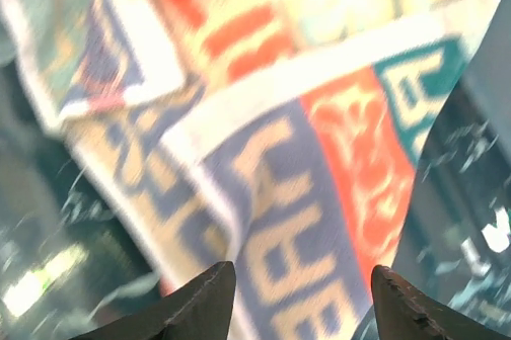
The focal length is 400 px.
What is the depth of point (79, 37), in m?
0.164
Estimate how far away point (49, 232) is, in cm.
17.9
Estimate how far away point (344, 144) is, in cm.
18.8
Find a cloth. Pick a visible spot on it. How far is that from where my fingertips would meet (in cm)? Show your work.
Where the fingertips would meet: at (302, 278), depth ≈ 14.9 cm
Cloth: at (95, 47), depth ≈ 16.2 cm
Ahead = object depth − fingertip depth = 16.2 − 14.9 = 1.3 cm
Right of the fingertips ≈ -8.6 cm
Down from the fingertips ≈ -9.4 cm
Distance = √(ahead² + right² + down²) = √(1.3² + (-8.6)² + (-9.4)²) = 12.8 cm
